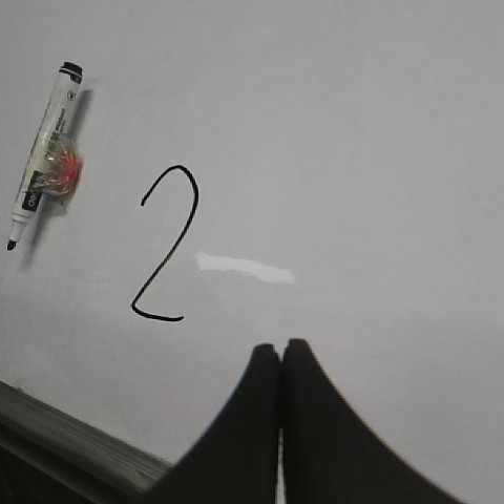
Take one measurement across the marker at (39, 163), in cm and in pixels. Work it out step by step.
True size ≈ 14.3 cm
Edge pixels: (10, 249), (74, 64)
Size in pixels = sqrt((74 - 10)^2 + (249 - 64)^2) = 196 px
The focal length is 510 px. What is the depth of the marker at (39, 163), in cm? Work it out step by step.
Distance from the camera = focal length * true size / size in pixels = 510 * 14.3 / 196 = 37.2 cm
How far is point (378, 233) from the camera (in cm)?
25.6
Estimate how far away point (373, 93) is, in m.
0.272
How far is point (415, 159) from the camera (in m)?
0.254
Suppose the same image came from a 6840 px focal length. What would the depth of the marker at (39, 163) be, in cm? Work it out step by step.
Distance from the camera = focal length * true size / size in pixels = 6840 * 14.3 / 196 = 499.0 cm
